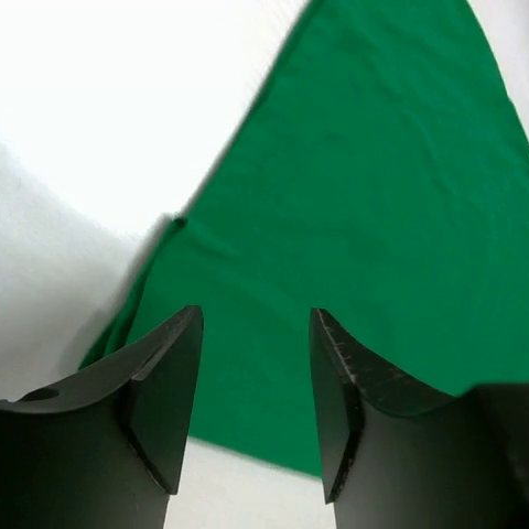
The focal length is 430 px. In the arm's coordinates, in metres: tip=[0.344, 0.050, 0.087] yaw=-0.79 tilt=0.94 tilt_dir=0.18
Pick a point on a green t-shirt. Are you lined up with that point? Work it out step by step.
Green t-shirt: pixel (399, 220)
Spot straight below the gripper: (162, 282)
Gap right in the picture ≈ 0.177 m
Gap up in the picture ≈ 0.025 m
Picture right, in the arm's axes = (cos(yaw), sin(yaw)) = (cos(-0.79), sin(-0.79)) = (0.704, -0.710)
Picture up, in the arm's axes = (-sin(yaw), cos(yaw)) = (0.710, 0.704)
Move = gap right × picture right + gap up × picture up = 0.177 × (0.704, -0.710) + 0.025 × (0.710, 0.704) = (0.142, -0.108) m
Target = tip + move = (0.344, 0.050) + (0.142, -0.108) = (0.486, -0.058) m
Distance to move = √(0.142² + (-0.108)²) = 0.178 m
Lined up (within 0.02 m)? 0.178 ≥ 0.02, so no
